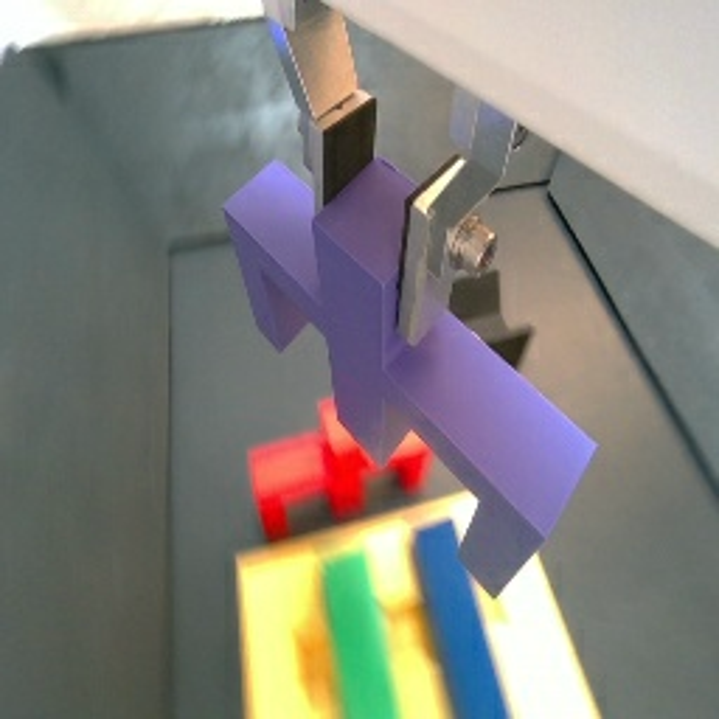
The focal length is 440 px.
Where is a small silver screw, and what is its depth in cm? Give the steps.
Location: (473, 245)
Opposite edges: (450, 244), (495, 244)
Span in pixels = 495 − 450 = 45 px
Physical span ≈ 1.2 cm
Distance = focal length × physical span / span in pixels = 440 × 1.2 / 45 = 11.7 cm
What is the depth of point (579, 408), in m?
0.479
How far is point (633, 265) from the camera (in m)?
0.577
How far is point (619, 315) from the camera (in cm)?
54.0
